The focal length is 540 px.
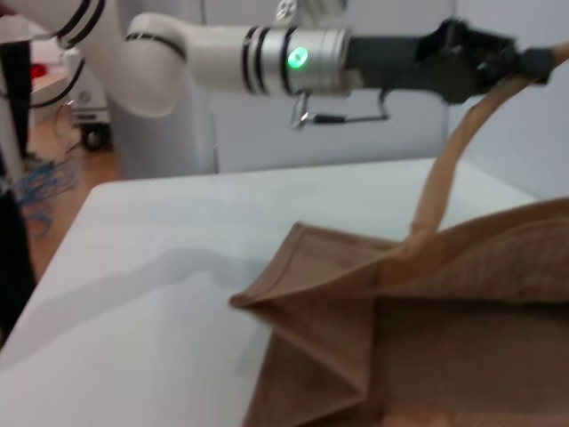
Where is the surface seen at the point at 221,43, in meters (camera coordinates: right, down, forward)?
(-0.060, -0.151, 0.475)

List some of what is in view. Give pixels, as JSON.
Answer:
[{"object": "handle", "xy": [444, 178]}]

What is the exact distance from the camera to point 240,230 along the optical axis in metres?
0.654

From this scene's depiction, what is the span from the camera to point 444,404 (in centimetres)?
37.2

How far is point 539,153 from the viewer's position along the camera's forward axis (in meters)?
0.707

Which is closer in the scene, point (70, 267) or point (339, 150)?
point (70, 267)

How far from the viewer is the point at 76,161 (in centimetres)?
384.7

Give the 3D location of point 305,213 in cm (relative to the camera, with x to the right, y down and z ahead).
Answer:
(1.9, -0.1, 69.5)

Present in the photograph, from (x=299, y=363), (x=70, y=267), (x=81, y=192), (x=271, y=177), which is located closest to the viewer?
(x=299, y=363)

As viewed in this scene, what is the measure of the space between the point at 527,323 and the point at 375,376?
0.152 metres

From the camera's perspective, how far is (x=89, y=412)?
380mm

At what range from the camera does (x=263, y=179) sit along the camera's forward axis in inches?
33.08

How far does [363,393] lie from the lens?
369mm

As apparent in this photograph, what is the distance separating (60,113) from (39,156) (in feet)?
3.051

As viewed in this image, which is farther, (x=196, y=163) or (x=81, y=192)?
(x=81, y=192)

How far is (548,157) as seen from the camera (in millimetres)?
690

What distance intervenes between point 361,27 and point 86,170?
10.421 ft

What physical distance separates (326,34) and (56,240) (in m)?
2.413
